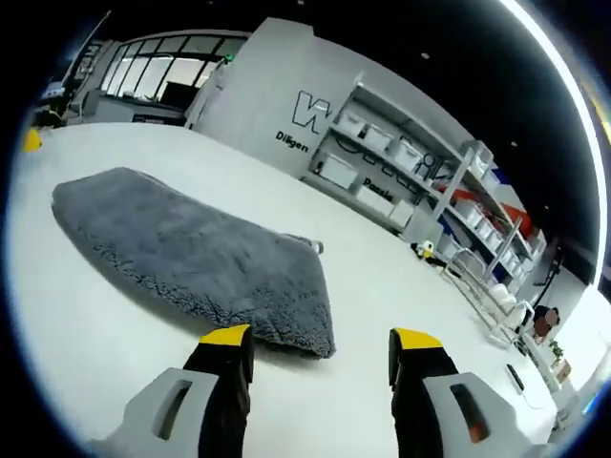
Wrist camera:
1. Give an estimate of the distance between the point at (188, 116) and the point at (429, 266).
[1] 2.81m
[2] 1.88m
[1] 2.81m
2. How far does the point at (297, 116) lie from the point of view of this shot?
[1] 2.26m
[2] 4.92m
[1] 2.26m
3. Tell me the distance from the viewpoint to the point at (368, 406).
[1] 0.06m
[2] 0.13m
[2] 0.13m
4. Does the point at (188, 116) or the point at (245, 133) sit farther from the camera?
[1] the point at (245, 133)
[2] the point at (188, 116)
[1] the point at (245, 133)
